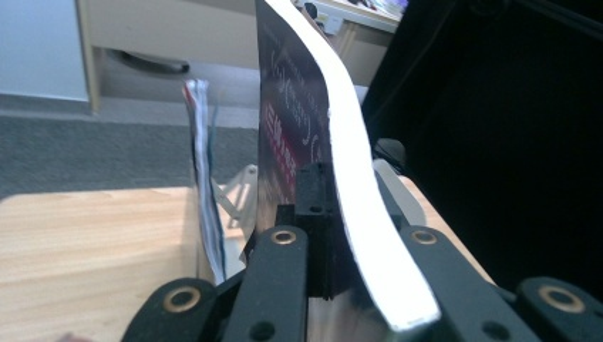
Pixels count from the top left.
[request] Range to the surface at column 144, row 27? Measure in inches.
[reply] Approximately 50.8 in.
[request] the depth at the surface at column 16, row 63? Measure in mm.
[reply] The depth is 1242 mm.
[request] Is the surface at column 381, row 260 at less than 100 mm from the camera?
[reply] Yes
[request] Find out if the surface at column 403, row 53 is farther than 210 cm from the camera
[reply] No
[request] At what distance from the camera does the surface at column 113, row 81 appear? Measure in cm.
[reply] It's about 169.4 cm away.
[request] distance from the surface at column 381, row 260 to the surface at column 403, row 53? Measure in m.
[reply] roughly 1.636 m
